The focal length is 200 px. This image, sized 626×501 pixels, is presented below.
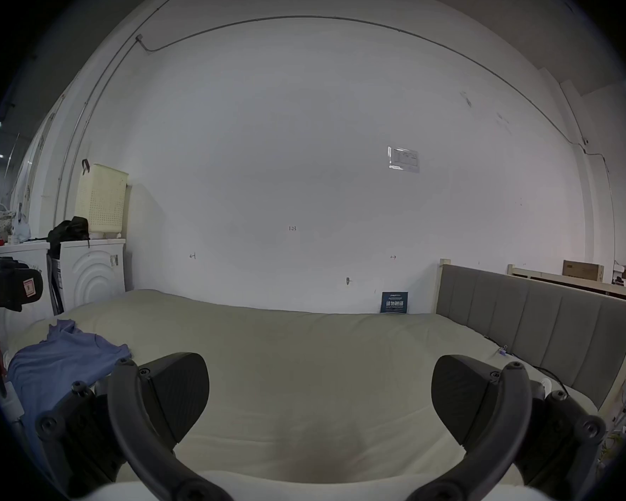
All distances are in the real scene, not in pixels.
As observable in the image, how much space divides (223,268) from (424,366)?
44.29 inches

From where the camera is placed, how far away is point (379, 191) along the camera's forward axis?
1.131m

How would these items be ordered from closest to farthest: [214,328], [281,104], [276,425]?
[276,425] < [214,328] < [281,104]

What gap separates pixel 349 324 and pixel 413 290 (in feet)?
1.709

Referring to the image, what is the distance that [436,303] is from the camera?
107.8cm

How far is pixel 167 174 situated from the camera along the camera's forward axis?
3.653 ft

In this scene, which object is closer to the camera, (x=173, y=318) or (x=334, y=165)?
(x=173, y=318)

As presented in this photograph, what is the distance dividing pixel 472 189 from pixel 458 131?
488mm

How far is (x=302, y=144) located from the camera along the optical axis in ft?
3.663

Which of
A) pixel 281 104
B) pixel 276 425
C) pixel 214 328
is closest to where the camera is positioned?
pixel 276 425

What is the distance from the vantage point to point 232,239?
113.0 cm

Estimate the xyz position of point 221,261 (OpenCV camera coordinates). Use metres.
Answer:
(-0.552, 0.063, 1.133)

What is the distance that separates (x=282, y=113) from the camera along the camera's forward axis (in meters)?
1.106

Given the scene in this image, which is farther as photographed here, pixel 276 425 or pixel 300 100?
pixel 300 100

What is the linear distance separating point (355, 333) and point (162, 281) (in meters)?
1.284

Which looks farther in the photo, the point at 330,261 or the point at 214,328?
the point at 330,261

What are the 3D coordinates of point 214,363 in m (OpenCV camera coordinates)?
(-0.305, 0.338, 0.502)

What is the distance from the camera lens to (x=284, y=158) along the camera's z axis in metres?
1.118

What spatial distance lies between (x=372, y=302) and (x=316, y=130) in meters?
1.119

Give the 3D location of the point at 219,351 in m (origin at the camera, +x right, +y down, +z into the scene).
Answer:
(-0.318, 0.334, 0.569)

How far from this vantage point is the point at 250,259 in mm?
1134

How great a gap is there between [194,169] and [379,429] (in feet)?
5.024

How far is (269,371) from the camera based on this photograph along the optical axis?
50.4cm
